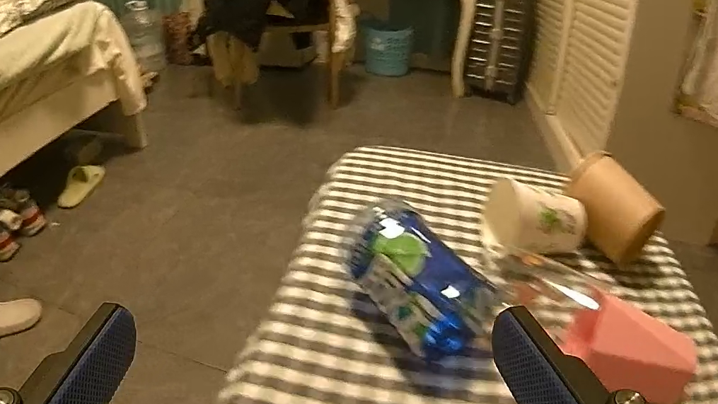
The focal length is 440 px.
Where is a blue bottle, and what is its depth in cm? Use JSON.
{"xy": [420, 284], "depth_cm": 25.6}
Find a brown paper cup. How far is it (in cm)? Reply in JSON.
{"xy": [615, 205], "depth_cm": 32.8}
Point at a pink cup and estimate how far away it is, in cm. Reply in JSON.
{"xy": [629, 347], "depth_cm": 20.2}
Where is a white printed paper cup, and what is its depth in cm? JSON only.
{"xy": [534, 217], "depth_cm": 33.1}
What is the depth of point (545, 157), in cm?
169.0
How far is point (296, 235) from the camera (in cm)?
123.4
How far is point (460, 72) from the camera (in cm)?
224.9
